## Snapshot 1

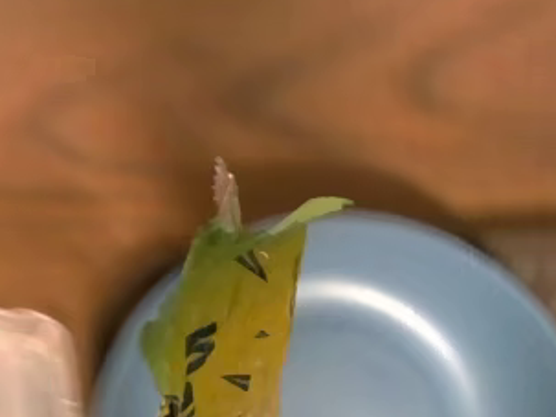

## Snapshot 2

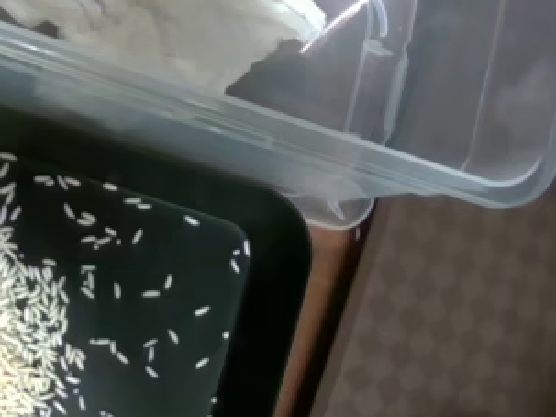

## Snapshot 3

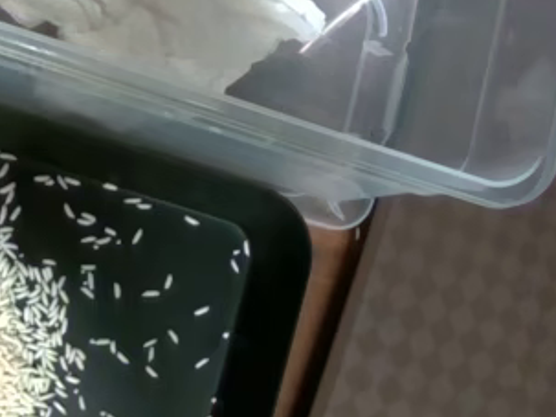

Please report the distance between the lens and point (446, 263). 31.1 cm.
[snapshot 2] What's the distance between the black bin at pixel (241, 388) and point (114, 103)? 14.0 cm.
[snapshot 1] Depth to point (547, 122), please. 33.1 cm.
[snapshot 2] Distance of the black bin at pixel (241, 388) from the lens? 25.5 cm.
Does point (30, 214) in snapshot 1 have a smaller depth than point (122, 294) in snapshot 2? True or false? False.
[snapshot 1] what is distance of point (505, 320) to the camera 26.3 cm.
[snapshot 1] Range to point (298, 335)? 28.8 cm.
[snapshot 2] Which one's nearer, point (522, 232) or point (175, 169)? Point (175, 169).
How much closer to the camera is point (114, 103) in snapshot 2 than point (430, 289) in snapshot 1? 10.3 cm.
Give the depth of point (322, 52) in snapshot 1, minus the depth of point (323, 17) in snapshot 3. 6.2 cm.
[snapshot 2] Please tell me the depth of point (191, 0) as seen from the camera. 24.1 cm.
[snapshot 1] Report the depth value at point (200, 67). 32.2 cm.
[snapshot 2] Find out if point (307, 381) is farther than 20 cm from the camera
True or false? True.
